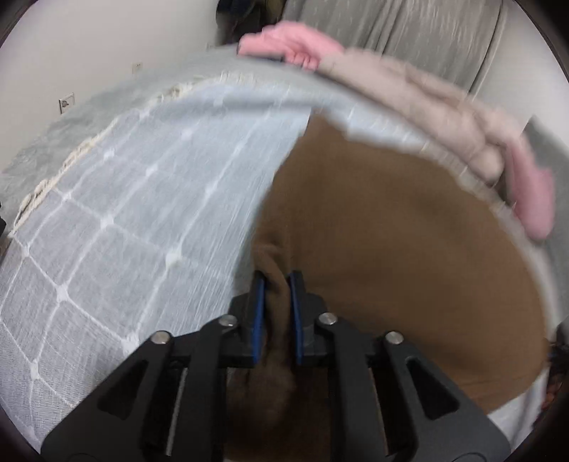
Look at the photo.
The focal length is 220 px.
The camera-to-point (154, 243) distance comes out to 0.15 m.
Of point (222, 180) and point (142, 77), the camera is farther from point (142, 77).
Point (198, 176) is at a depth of 0.20 m.
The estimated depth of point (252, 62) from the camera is 0.56 m.
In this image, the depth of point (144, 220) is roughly 0.15 m.
